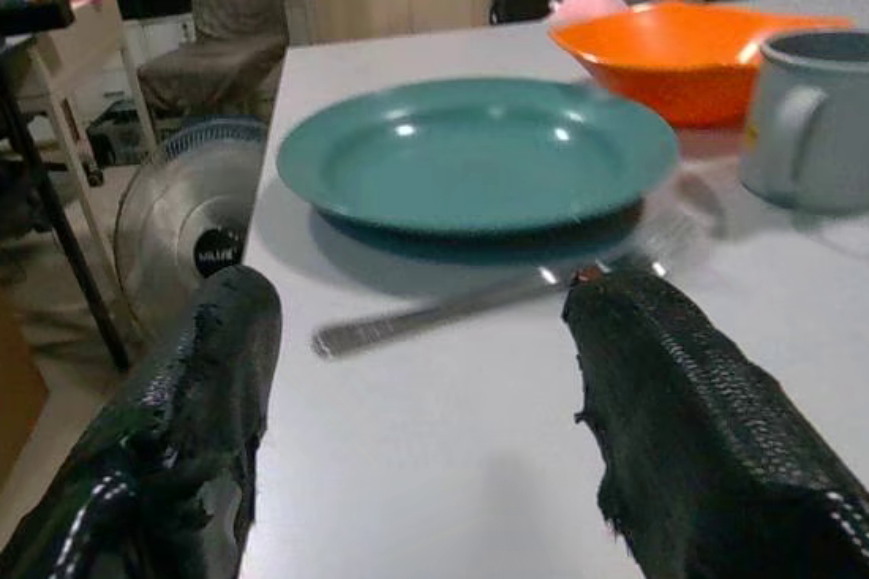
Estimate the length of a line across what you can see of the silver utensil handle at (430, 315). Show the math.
True size ≈ 12.4 cm
Opposite edges: (311, 346), (569, 281)
Size in pixels = √((569 - 311)² + (346 - 281)²) = 266 px
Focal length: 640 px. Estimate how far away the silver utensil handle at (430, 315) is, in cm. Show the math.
Distance from the camera = focal length × true size / size in pixels = 640 × 12.4 / 266 = 29.8 cm
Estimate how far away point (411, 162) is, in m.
0.421
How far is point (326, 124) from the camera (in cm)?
44.8
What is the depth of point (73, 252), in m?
1.204
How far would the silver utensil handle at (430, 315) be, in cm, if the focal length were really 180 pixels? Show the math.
Distance from the camera = focal length × true size / size in pixels = 180 × 12.4 / 266 = 8.4 cm
